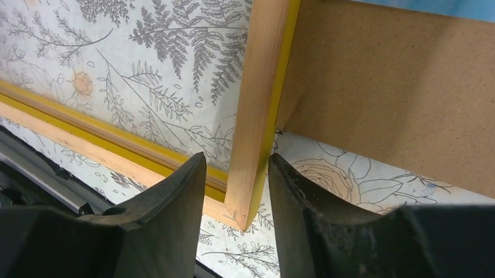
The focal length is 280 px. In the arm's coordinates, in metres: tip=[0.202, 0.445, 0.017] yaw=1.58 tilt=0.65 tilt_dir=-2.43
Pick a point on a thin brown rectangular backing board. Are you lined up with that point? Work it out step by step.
Thin brown rectangular backing board: pixel (396, 88)
Spot straight below the gripper: (236, 159)
Error right in the picture: about 0.067 m
Error up in the picture: about 0.045 m
Picture right, in the arm's axes = (cos(yaw), sin(yaw)) = (cos(1.58), sin(1.58)) = (-0.009, 1.000)
Picture up, in the arm's axes = (-sin(yaw), cos(yaw)) = (-1.000, -0.009)
Move = error right * picture right + error up * picture up = 0.067 * (-0.009, 1.000) + 0.045 * (-1.000, -0.009) = (-0.046, 0.067) m
Target = tip + move = (0.202, 0.445) + (-0.046, 0.067) = (0.156, 0.512) m
Length of the move = sqrt((-0.046)^2 + 0.067^2) = 0.081 m
Lined up (within 0.02 m)? 0.081 >= 0.02, so no
